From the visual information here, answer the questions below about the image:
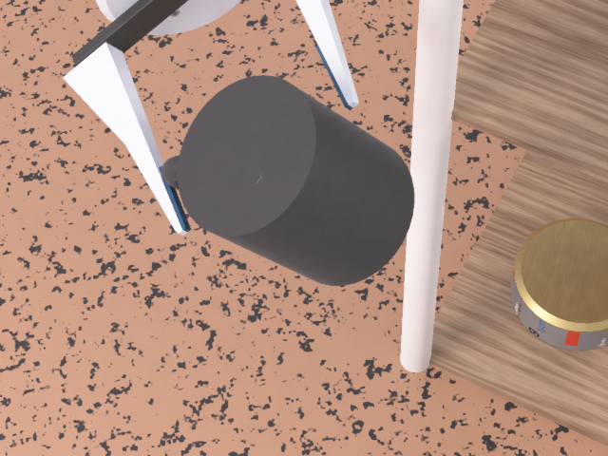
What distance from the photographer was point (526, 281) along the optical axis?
99.4 centimetres

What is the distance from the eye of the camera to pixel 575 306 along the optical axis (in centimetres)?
98.4

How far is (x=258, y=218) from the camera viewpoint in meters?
0.604

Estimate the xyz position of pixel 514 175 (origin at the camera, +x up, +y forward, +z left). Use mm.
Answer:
(37, 1078, -148)

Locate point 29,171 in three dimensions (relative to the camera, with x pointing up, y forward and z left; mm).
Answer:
(41, 1100, 196)

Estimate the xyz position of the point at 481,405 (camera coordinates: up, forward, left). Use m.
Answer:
(-0.115, 0.995, -0.115)

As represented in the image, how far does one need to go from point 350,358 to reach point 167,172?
379 mm

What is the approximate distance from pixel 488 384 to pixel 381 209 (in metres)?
0.383

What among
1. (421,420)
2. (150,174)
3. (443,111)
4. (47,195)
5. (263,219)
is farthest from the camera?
(47,195)

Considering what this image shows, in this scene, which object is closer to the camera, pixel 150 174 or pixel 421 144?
pixel 150 174

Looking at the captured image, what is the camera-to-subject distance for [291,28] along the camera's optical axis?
1161 millimetres

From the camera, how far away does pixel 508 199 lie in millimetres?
1068

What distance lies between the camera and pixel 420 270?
0.893 metres

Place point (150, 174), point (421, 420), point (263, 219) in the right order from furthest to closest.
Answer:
point (421, 420), point (150, 174), point (263, 219)

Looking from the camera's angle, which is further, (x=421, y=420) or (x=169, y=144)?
(x=169, y=144)

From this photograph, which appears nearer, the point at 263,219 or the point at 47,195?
the point at 263,219

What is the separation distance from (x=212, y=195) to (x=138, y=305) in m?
0.432

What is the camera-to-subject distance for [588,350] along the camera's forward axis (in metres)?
1.001

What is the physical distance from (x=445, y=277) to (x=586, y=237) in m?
0.100

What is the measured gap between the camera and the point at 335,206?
0.616 m

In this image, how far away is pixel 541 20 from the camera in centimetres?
79.5

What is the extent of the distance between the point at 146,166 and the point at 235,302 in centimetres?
35.5

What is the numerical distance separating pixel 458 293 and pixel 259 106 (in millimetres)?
438
